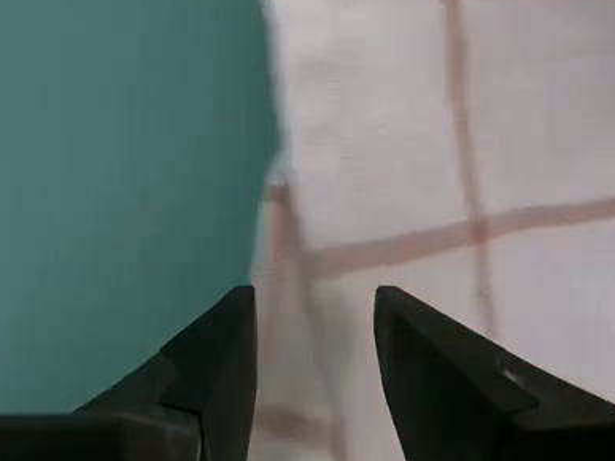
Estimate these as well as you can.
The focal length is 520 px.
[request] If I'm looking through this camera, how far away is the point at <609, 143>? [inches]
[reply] 6.3 inches
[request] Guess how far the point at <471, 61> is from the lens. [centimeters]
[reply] 14.9 centimeters
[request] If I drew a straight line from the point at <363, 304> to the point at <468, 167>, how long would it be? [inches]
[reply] 1.9 inches
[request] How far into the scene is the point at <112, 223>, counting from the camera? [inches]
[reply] 5.6 inches
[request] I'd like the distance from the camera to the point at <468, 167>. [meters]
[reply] 0.147 meters
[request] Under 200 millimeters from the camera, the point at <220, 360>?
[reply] yes
